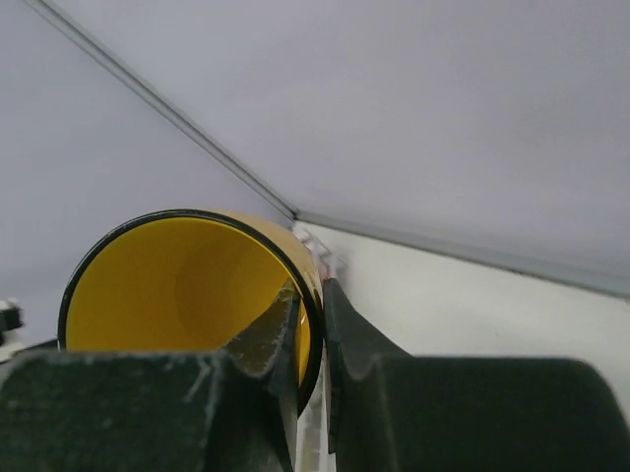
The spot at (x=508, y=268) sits 53.7 centimeters from the camera.
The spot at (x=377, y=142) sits 49.4 centimeters from the camera.
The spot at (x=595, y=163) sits 32.2 centimeters from the camera.
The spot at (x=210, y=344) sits 19.1 centimeters from the camera.
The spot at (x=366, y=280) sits 70.1 centimeters from the camera.
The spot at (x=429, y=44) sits 31.3 centimeters from the camera.
